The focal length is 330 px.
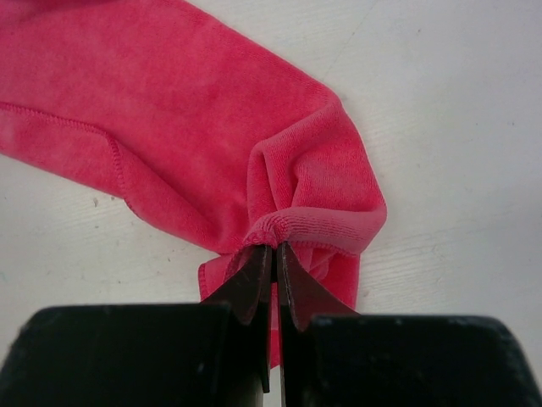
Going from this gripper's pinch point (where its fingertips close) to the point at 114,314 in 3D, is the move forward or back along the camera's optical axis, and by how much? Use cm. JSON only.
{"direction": "back", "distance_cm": 11.6}

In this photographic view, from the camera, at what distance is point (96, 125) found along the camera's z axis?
26.5cm

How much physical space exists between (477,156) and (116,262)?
0.960 feet

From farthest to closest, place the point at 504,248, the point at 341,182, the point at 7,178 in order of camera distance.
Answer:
the point at 7,178 > the point at 504,248 > the point at 341,182

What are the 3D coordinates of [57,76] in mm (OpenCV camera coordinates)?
(-180, -108, 268)

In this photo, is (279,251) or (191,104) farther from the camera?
(191,104)

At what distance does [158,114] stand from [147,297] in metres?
0.146

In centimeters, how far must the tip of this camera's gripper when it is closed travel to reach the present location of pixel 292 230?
1.2

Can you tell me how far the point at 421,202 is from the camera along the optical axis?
25.0cm

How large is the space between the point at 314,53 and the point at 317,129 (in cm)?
7.2

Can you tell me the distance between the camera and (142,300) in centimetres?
26.8

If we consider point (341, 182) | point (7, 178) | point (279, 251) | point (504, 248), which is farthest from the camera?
point (7, 178)

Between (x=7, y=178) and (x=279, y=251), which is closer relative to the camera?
(x=279, y=251)

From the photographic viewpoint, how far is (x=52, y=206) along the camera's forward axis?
273 mm

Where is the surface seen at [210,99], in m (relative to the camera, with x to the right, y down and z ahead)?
(-0.052, -0.084, 0.257)

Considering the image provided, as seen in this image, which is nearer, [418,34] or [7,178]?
[418,34]

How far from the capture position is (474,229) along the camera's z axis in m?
0.247

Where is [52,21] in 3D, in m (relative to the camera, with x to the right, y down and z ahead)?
(-0.182, -0.151, 0.266)

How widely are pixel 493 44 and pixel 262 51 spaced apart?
17.1cm

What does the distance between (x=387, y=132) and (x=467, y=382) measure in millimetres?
242

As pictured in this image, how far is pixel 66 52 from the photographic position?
0.267 metres

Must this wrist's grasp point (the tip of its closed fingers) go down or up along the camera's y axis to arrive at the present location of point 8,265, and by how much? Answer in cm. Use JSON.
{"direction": "down", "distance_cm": 3.0}

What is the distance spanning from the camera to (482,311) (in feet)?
0.812

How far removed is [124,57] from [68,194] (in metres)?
0.120

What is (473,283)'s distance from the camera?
0.812 ft

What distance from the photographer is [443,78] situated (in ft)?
0.811

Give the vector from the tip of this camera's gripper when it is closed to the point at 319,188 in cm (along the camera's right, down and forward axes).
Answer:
(2.8, -3.1, 6.6)
